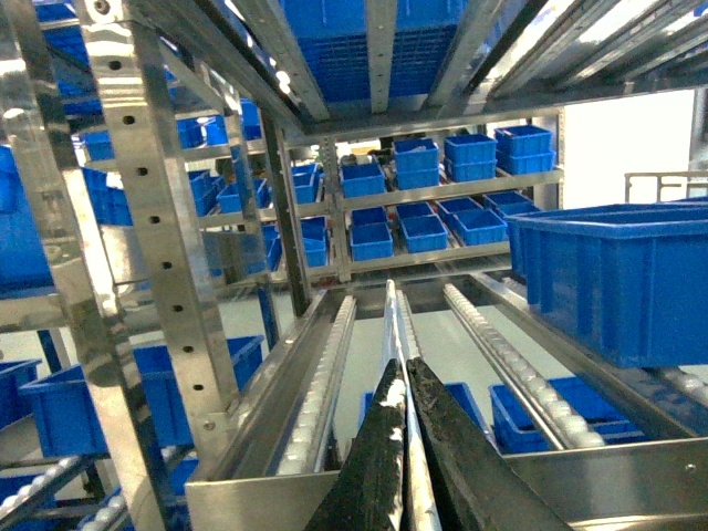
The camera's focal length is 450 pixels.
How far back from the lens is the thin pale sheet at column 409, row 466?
2.9 inches
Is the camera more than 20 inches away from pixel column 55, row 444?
Yes
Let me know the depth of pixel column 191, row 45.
21.2 inches
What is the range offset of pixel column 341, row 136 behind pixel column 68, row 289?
27.8 inches
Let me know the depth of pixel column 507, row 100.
44.3 inches
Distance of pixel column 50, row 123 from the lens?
17.6 inches
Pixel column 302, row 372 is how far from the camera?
31.6 inches
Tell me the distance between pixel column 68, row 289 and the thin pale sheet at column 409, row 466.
20.0 inches
